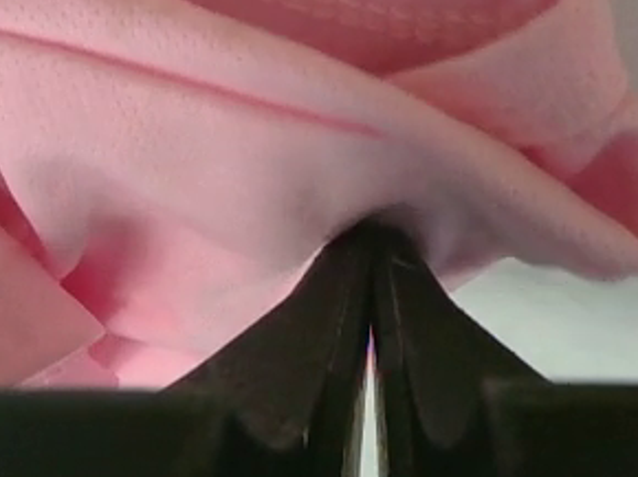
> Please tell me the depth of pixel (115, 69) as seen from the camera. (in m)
0.123 meters
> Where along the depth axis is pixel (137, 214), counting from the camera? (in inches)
5.8 inches
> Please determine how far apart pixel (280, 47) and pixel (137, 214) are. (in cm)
4.7 centimeters
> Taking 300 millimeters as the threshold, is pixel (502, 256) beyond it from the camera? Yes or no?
no
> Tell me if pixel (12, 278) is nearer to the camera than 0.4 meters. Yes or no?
yes
